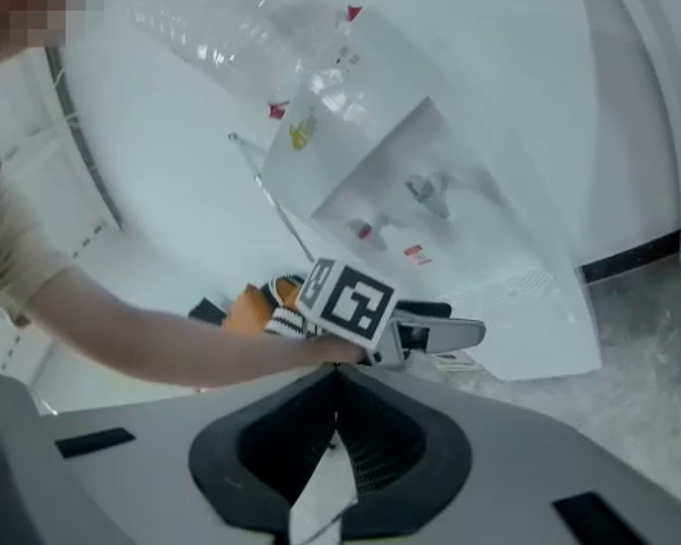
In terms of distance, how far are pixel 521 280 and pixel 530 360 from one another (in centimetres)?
37.7

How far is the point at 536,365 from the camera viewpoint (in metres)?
0.498

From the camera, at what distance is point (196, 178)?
912mm

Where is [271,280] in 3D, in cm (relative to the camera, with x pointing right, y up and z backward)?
(-35.1, -4.6, -115.5)

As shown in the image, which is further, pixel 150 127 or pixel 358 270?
pixel 150 127

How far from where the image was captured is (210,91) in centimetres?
52.7

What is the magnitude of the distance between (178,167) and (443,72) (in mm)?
1213

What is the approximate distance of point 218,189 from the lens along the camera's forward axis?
0.906m

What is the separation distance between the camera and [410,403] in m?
0.073

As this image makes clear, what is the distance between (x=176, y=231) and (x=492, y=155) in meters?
2.022

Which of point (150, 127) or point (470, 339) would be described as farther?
point (150, 127)

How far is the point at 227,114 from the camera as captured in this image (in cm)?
57.8

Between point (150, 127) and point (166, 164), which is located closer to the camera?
point (150, 127)

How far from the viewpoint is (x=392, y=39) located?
0.442ft

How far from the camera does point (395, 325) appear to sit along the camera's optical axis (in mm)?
207

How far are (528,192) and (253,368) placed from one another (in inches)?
13.77

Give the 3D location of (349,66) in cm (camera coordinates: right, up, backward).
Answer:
(0.9, 18.8, -16.5)

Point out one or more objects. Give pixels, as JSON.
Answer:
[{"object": "bottle", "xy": [247, 2]}]
